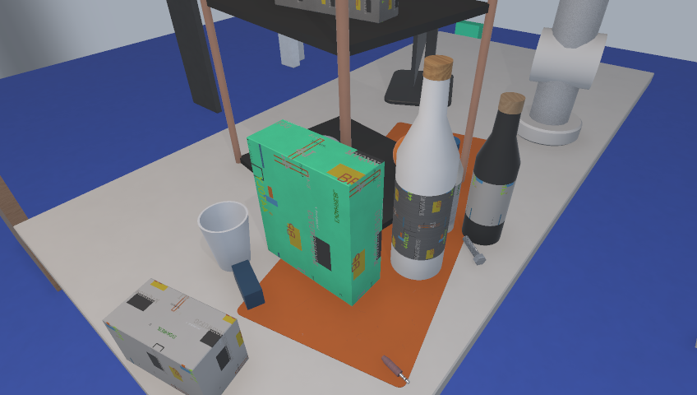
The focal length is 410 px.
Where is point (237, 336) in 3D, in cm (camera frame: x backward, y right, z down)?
(-45.9, -12.3, 15.4)

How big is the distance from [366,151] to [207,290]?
1.376 ft

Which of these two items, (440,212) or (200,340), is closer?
(200,340)

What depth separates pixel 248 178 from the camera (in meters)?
0.798

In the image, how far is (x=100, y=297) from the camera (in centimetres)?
57.4

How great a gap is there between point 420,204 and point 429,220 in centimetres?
2.9

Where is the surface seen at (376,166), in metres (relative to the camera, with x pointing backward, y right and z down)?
(-0.459, 0.031, -0.034)

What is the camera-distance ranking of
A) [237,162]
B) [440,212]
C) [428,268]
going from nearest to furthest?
[440,212], [428,268], [237,162]

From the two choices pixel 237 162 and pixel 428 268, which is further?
pixel 237 162

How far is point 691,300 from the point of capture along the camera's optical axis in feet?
5.469

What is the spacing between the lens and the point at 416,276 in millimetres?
582

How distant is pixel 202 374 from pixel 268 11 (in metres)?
0.467

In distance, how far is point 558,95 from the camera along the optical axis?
0.830 meters

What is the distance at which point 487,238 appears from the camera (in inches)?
24.75

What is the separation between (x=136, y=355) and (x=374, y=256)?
0.303 metres

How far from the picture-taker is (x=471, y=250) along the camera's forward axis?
61.8 cm

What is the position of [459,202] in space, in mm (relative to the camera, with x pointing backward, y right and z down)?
(-723, 194, 9)

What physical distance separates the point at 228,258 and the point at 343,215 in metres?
0.215

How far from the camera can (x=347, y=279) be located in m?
0.525

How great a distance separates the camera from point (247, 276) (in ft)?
1.838

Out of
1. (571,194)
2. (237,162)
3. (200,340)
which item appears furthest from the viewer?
(237,162)

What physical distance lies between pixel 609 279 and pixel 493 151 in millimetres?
1577

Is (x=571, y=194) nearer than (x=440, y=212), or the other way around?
(x=440, y=212)
